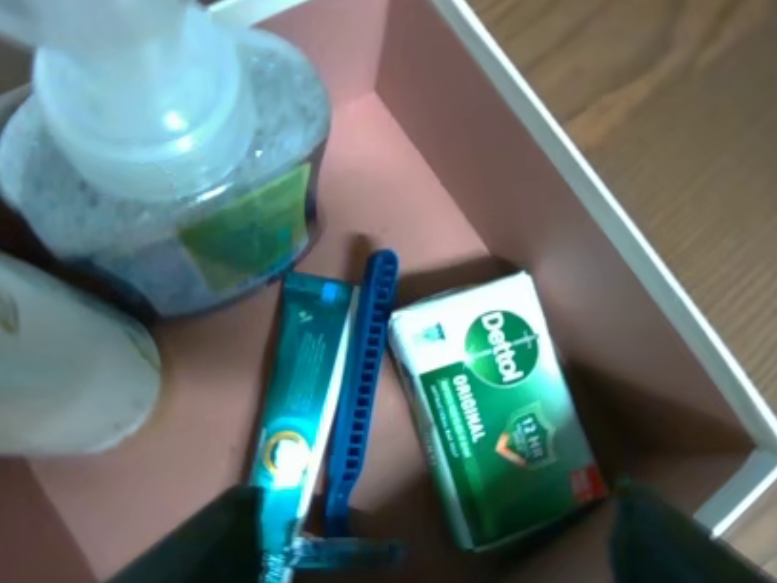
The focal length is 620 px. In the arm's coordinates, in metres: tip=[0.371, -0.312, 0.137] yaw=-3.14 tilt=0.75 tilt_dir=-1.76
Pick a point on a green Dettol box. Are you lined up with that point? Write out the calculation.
Green Dettol box: at (496, 410)
Where the gripper would land if lowered straight down: (355, 490)
Gap right in the image: about 0.046 m
Gap up in the image: about 0.027 m
Image right, in the arm's axes = (cos(yaw), sin(yaw)) = (cos(-3.14), sin(-3.14)) = (-1.000, -0.002)
Image up, in the arm's axes = (-sin(yaw), cos(yaw)) = (0.002, -1.000)
Move = gap right * image right + gap up * image up = 0.046 * (-1.000, -0.002) + 0.027 * (0.002, -1.000) = (-0.046, -0.027) m
Goal = tip + move = (0.371, -0.312) + (-0.046, -0.027) = (0.325, -0.339) m
Length of the move = sqrt((-0.046)^2 + (-0.027)^2) = 0.053 m
Lined up (within 0.02 m)? 0.053 >= 0.02, so no
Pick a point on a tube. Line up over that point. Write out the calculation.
Tube: at (301, 410)
Where the gripper would land if lowered straight down: (355, 490)
Gap right in the image: about -0.020 m
Gap up in the image: about 0.027 m
Image right, in the arm's axes = (cos(yaw), sin(yaw)) = (cos(-3.14), sin(-3.14)) = (-1.000, -0.002)
Image up, in the arm's axes = (-sin(yaw), cos(yaw)) = (0.002, -1.000)
Move = gap right * image right + gap up * image up = -0.020 * (-1.000, -0.002) + 0.027 * (0.002, -1.000) = (0.020, -0.027) m
Goal = tip + move = (0.371, -0.312) + (0.020, -0.027) = (0.391, -0.339) m
Length of the move = sqrt(0.020^2 + (-0.027)^2) = 0.034 m
Lined up to begin with (within 0.02 m)? 0.034 >= 0.02, so no
